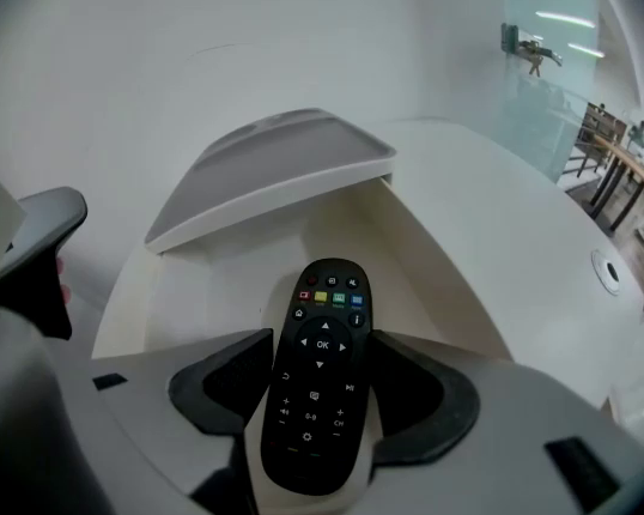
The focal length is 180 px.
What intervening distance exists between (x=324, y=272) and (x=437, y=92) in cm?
54.6

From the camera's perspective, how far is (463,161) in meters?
0.23

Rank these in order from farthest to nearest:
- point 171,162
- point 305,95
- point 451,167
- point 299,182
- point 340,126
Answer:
point 171,162 → point 305,95 → point 451,167 → point 340,126 → point 299,182

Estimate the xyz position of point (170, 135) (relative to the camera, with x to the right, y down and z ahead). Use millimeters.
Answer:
(-354, -277, 290)

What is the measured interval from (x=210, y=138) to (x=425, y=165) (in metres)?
0.45

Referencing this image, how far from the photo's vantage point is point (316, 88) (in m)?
0.29

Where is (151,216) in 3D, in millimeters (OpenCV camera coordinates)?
(-541, -121, 434)

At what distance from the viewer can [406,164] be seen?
238 mm

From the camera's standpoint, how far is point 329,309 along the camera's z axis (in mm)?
107

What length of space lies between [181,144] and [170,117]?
0.07 metres

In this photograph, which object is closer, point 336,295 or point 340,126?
point 336,295

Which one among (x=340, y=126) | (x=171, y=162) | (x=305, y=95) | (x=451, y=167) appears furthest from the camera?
(x=171, y=162)

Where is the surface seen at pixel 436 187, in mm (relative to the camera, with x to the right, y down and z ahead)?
(149, -89, 201)

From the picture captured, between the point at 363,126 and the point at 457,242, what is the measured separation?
0.35 m

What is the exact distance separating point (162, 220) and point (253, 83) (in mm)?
357

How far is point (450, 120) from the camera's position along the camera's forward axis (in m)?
0.34

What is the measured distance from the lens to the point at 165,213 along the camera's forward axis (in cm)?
11.4

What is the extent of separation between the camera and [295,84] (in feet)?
0.91

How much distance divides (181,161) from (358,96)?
0.45 metres

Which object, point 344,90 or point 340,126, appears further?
point 344,90

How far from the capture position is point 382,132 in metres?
0.32

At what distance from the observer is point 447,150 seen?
25.3 centimetres
